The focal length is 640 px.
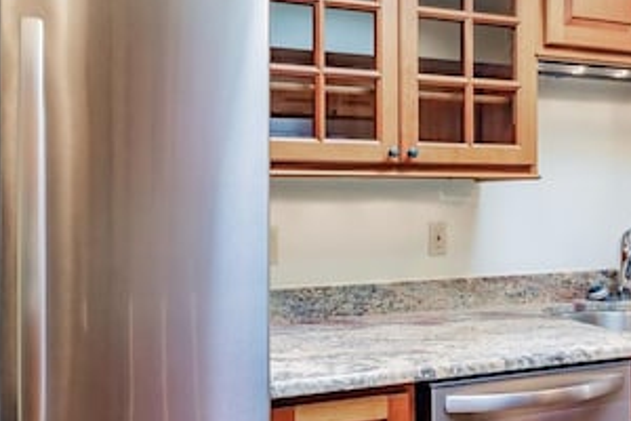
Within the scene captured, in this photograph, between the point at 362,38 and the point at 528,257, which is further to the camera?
the point at 528,257

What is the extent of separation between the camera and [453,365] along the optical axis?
1.39m

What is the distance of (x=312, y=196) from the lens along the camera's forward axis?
204 centimetres

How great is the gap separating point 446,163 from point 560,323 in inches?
23.3

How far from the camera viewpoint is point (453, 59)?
1980mm

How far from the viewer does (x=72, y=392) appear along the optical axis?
3.21ft

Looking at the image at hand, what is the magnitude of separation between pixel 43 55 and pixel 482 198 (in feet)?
5.39

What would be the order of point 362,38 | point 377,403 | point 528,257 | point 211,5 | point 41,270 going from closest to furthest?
point 41,270, point 211,5, point 377,403, point 362,38, point 528,257

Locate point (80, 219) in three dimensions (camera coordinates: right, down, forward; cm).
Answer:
(-37, 2, 100)

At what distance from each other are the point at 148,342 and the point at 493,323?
1.21 metres

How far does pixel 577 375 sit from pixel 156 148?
1.12 metres

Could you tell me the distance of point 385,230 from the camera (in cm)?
214

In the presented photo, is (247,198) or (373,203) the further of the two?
(373,203)

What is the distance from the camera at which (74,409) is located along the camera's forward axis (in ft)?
3.21

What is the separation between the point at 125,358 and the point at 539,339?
1083mm

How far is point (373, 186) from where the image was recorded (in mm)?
2130

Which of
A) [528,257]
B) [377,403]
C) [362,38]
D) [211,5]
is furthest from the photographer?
[528,257]

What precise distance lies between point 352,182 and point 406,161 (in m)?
0.29

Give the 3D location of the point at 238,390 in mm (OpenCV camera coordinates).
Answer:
(-137, 322, 1111)

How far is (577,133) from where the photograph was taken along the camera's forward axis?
2.45 meters

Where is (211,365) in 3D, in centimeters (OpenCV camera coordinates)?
(-18, 27, 109)

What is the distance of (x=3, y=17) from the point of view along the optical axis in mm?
988
